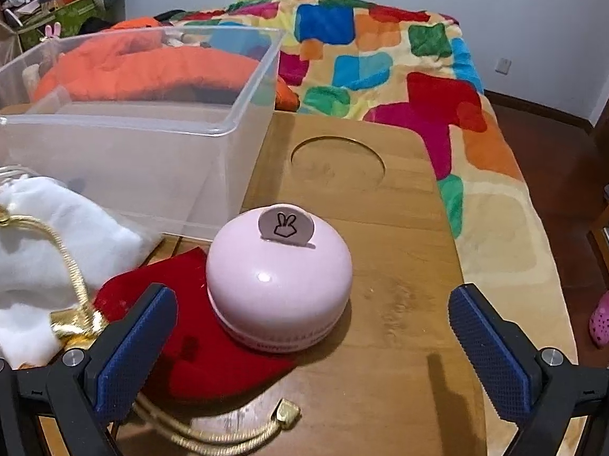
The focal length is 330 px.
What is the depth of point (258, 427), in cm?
10.4
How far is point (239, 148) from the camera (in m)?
0.15
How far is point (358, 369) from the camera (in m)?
0.13
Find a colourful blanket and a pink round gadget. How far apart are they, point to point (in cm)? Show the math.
Colourful blanket: at (354, 58), depth ≈ 64.7 cm
Pink round gadget: at (278, 266), depth ≈ 11.5 cm
Gap in the image plane ≈ 33.3 cm
Depth gap = 64.7 − 11.5 = 53.2 cm
Total distance = √(gap in the image plane² + depth gap²) = √(33.3² + 53.2²) = 62.8 cm
